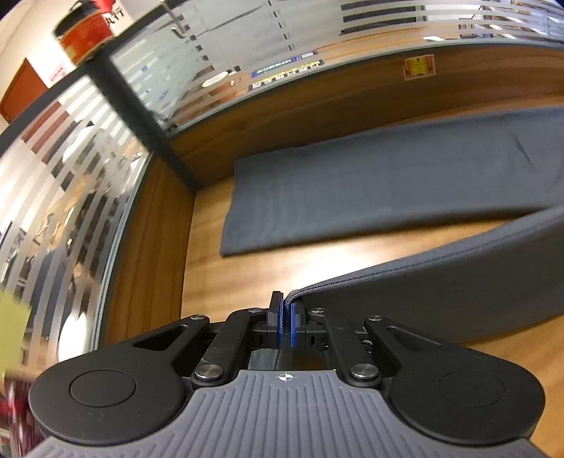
Measured from the camera, the point at (123, 245) is 0.308 m away.
The point at (262, 26) appears at a camera distance of 0.334 m.
Seen from the camera, the point at (169, 41) lies at a depth of 0.305 m.
The vector from the point at (428, 52) to the point at (251, 300) has a length of 0.514 m.
